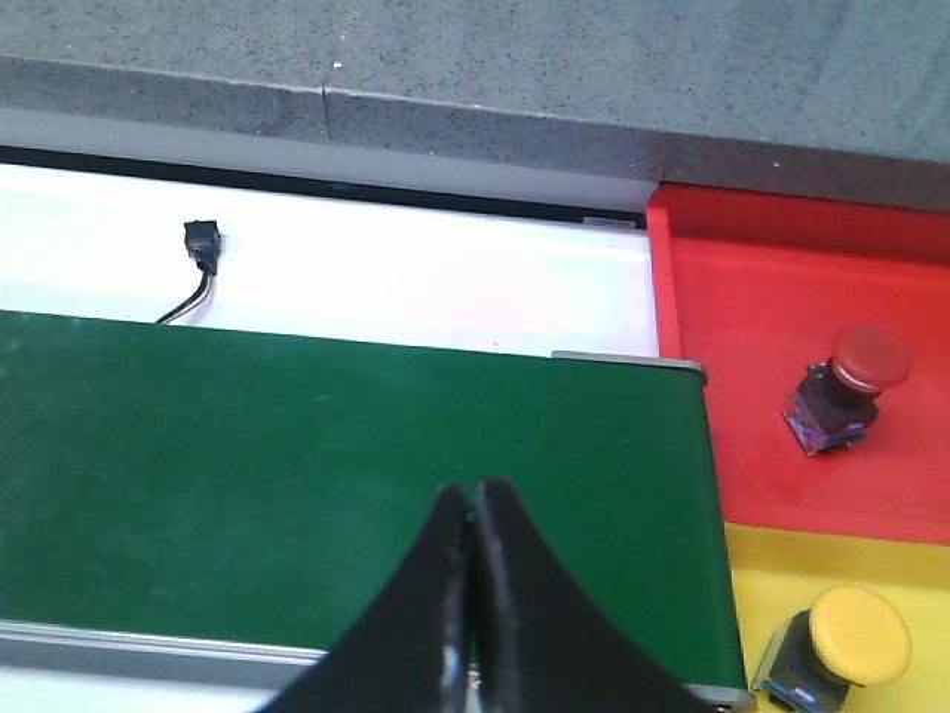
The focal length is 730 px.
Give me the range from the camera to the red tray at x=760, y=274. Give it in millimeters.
505

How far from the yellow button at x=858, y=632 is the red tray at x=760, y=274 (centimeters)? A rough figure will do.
27

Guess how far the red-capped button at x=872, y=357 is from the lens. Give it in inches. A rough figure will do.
15

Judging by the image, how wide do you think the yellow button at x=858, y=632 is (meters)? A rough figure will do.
0.04

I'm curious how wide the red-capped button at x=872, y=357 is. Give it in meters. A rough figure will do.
0.04

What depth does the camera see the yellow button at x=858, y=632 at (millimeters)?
286

